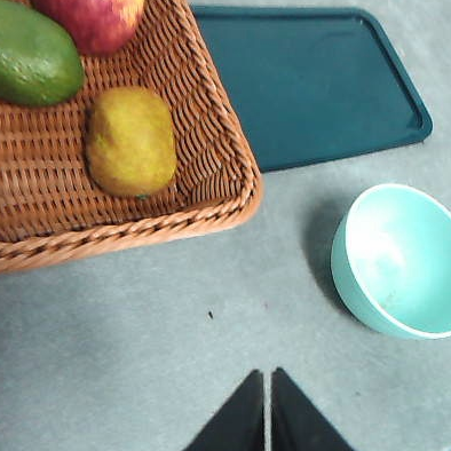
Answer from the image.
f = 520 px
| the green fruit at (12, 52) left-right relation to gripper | Left |
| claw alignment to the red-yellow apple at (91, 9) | 11.3 centimeters left and 10.3 centimeters up |
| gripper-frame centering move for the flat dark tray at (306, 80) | 3.3 centimeters right and 5.7 centimeters up |
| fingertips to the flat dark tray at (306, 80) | 40.5 centimeters |
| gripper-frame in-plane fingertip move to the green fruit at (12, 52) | 14.8 centimeters left and 7.8 centimeters up |
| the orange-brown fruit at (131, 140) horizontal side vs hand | Left |
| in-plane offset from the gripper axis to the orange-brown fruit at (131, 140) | 8.4 centimeters left and 2.9 centimeters up |
